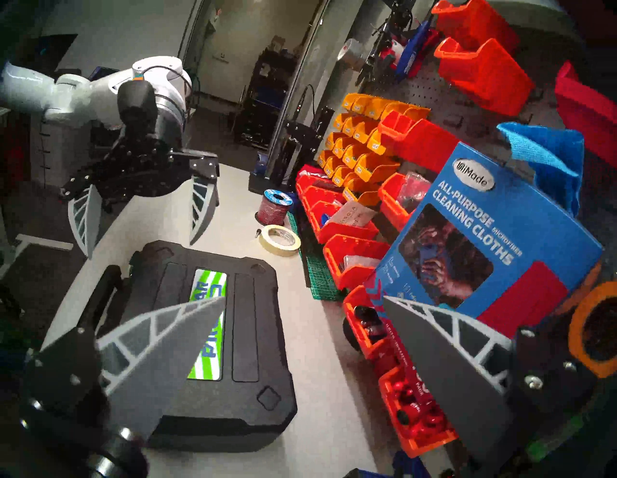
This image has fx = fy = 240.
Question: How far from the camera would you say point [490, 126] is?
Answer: 15.2 inches

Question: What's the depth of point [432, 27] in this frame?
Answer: 16.9 inches

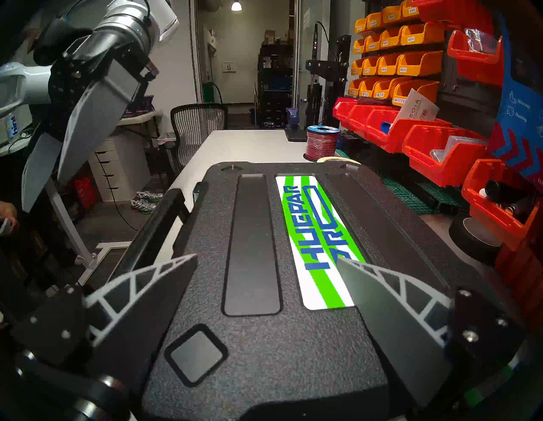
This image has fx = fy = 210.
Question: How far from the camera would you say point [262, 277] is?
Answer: 4.3 inches

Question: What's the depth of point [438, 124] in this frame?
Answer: 14.1 inches

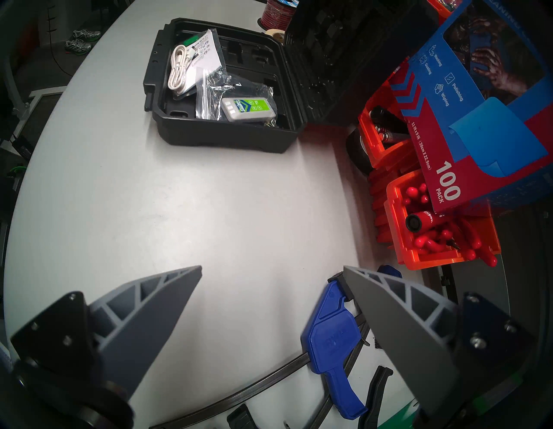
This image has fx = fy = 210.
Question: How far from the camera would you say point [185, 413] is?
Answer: 7.0 inches

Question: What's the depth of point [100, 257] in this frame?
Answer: 8.1 inches

